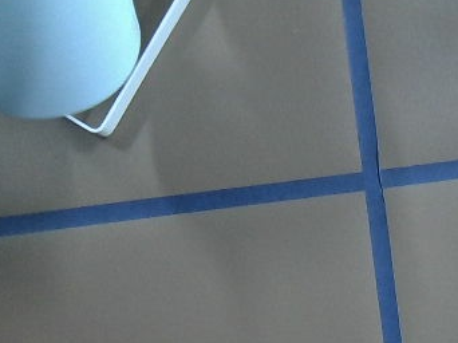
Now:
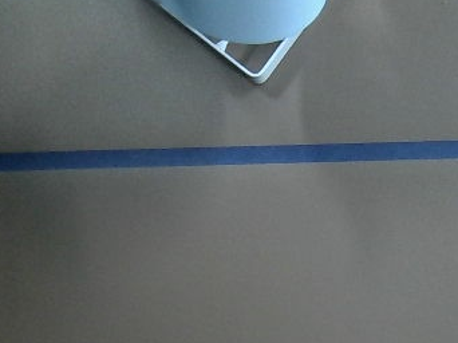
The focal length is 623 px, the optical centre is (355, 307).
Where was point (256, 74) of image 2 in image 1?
[98, 128]
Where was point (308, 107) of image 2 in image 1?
[161, 157]
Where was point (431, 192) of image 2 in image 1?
[303, 233]
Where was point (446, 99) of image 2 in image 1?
[307, 135]
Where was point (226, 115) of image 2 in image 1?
[74, 174]
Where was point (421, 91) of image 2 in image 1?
[279, 129]
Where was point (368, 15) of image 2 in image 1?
[214, 53]
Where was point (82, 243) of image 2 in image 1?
out of view
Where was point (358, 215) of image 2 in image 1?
[228, 265]
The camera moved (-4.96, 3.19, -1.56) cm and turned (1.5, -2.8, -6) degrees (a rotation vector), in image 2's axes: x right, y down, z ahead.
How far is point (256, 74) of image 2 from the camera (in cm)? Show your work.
Same point in image 1: (98, 128)
Lens distortion: small
Corrected for the turn = (98, 128) rotated by (-1.5, 2.8, 6) degrees = (153, 125)
Shift in x = 153 − 256 = -103 px
Pixels from centre = 153 − 355 = -202 px
Depth = (focal length × move right − pixels from centre × move ahead) ÷ shift = (623 × (-4.96) − (-202) × (-1.56)) ÷ (-103) = (-3090.08 − 315.12) ÷ (-103) = -3405.2 ÷ (-103) = 33.1 cm
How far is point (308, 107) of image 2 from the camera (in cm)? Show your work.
Same point in image 1: (161, 157)
Lens distortion: small
Corrected for the turn = (161, 157) rotated by (-1.5, 2.8, 6) degrees = (210, 159)
Shift in x = 210 − 308 = -98 px
Pixels from centre = 210 − 355 = -145 px
Depth = (focal length × move right − pixels from centre × move ahead) ÷ shift = (623 × (-4.96) − (-145) × (-1.56)) ÷ (-98) = (-3090.08 − 226.2) ÷ (-98) = -3316.28 ÷ (-98) = 33.8 cm
